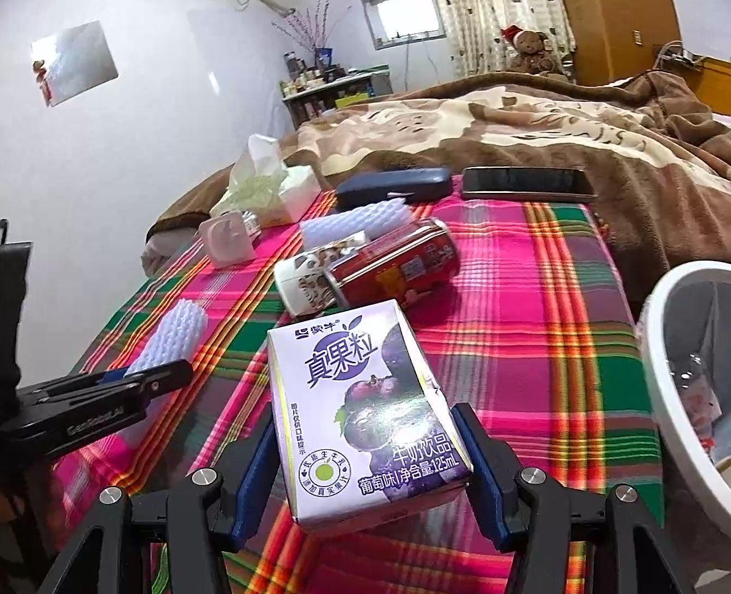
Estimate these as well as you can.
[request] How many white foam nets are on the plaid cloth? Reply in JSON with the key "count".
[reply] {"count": 2}
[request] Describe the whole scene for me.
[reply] A gripper is holding a drink carton over a table covered with a bright plaid cloth, where a can, a cup, tissues and other small items lie. Behind the table is a bed with a brown blanket and a teddy bear near the curtain. A white bin stands on the right.
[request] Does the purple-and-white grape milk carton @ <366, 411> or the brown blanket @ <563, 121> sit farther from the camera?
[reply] the brown blanket
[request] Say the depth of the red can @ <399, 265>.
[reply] about 8.2 inches
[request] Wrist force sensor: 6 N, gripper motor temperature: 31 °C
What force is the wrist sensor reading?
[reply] 6 N
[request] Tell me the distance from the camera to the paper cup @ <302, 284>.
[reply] about 10.1 inches
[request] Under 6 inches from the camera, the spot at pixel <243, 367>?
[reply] no
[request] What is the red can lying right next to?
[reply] The red can is lying right next to a white and brown patterned cup.
